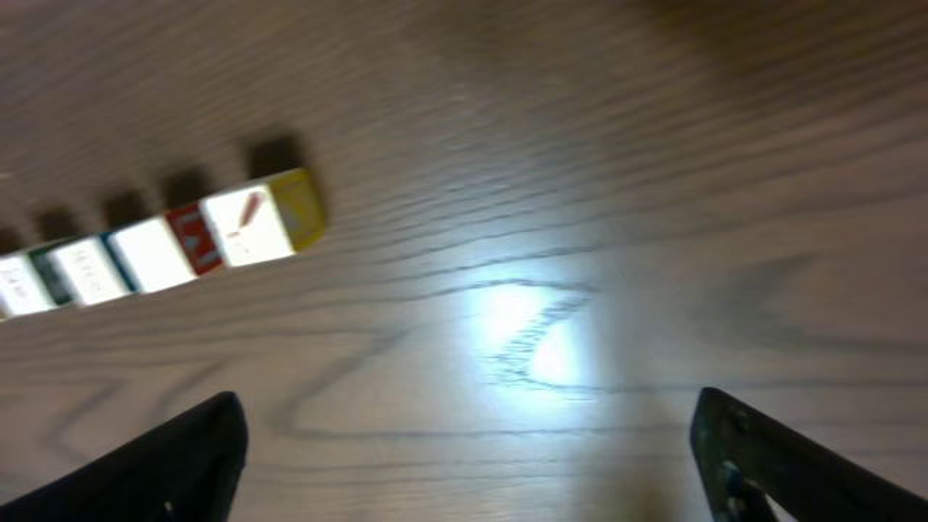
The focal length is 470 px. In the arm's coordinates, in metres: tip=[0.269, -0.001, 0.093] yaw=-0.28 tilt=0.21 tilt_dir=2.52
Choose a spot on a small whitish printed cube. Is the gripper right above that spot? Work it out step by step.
Small whitish printed cube: pixel (266, 219)
Spot straight below the gripper: (513, 255)
Error right in the image ≈ -0.091 m
Error up in the image ≈ 0.017 m
Image right, in the arm's axes = (cos(yaw), sin(yaw)) = (cos(-0.28), sin(-0.28)) = (0.961, -0.276)
Image up, in the arm's axes = (-sin(yaw), cos(yaw)) = (0.276, 0.961)
Move = error right × image right + error up × image up = -0.091 × (0.961, -0.276) + 0.017 × (0.276, 0.961) = (-0.083, 0.041) m
New position = tip + move = (0.269, -0.001) + (-0.083, 0.041) = (0.186, 0.040) m
Distance to move = √((-0.083)² + 0.041²) = 0.093 m
Lined up (within 0.02 m)? 0.093 ≥ 0.02, so no
